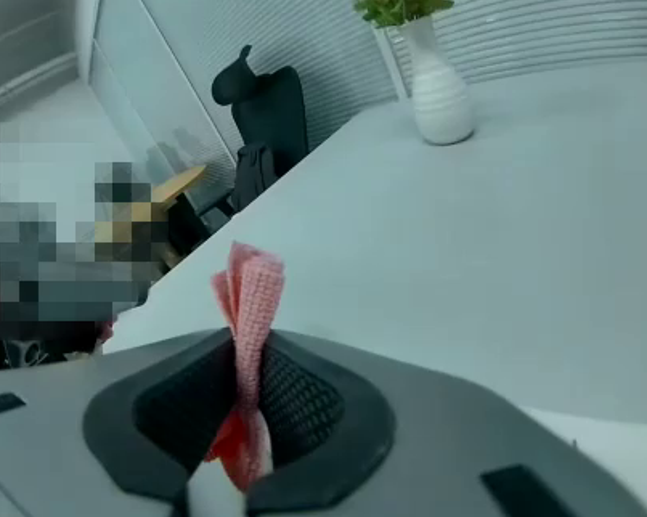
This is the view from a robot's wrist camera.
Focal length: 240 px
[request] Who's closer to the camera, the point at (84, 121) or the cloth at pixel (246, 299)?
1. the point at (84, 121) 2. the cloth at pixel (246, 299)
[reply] 2. the cloth at pixel (246, 299)
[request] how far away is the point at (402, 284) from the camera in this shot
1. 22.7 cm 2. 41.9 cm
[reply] 1. 22.7 cm
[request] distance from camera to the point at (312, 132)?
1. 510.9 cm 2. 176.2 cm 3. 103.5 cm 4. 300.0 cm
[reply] 3. 103.5 cm
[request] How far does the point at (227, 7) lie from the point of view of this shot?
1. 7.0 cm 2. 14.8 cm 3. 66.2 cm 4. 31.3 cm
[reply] 3. 66.2 cm
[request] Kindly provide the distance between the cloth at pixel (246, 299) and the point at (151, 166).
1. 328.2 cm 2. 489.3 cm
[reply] 1. 328.2 cm
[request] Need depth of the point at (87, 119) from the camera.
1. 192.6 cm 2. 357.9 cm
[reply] 1. 192.6 cm
